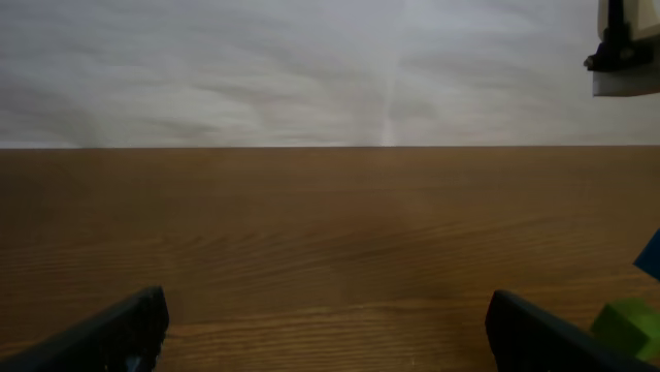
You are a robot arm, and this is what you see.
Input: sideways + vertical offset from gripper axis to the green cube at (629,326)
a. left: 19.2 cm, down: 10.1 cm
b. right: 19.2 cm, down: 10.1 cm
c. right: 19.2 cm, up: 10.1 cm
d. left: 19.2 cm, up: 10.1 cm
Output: b
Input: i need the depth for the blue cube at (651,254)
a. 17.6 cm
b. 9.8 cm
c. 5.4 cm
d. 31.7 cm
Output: a
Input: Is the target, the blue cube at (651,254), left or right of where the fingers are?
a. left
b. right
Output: b
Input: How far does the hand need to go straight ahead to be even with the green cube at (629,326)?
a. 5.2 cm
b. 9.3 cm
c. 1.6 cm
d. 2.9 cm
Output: b
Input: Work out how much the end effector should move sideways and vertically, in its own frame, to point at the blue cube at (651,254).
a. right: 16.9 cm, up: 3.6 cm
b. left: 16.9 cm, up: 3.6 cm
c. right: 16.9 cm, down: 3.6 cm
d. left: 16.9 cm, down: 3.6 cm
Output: c
